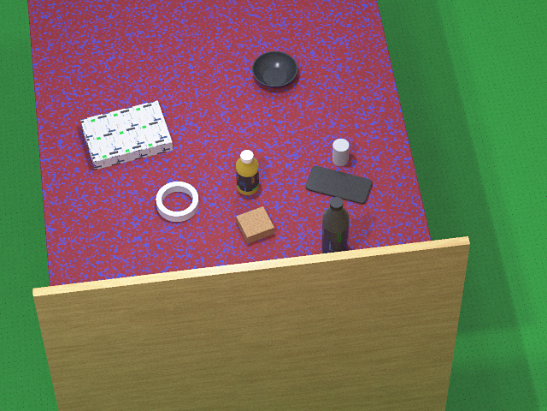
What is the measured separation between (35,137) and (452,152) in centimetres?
121.0

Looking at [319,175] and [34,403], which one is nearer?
[319,175]

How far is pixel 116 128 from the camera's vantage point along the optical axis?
437.2cm

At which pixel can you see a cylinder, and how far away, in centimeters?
(340, 151), 429.5 centimeters

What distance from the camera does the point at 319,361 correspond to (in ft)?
13.443

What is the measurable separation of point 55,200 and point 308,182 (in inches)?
24.24

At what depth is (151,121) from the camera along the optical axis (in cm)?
438.5

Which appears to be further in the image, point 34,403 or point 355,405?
point 34,403

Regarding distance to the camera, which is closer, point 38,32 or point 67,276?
point 67,276

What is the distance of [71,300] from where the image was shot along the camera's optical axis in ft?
12.268

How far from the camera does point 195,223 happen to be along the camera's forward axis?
4250mm

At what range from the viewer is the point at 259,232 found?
4.200 m

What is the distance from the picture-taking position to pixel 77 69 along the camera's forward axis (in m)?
4.524

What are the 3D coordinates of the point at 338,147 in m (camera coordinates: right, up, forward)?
(0.156, 0.140, 4.300)

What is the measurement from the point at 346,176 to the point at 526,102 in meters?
1.092

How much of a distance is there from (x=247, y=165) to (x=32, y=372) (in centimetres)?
93.3

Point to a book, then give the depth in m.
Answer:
(126,134), 4.361 m

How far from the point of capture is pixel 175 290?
376.5 cm

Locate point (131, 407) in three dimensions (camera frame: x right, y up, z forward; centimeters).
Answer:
(-33.3, -47.1, 415.0)
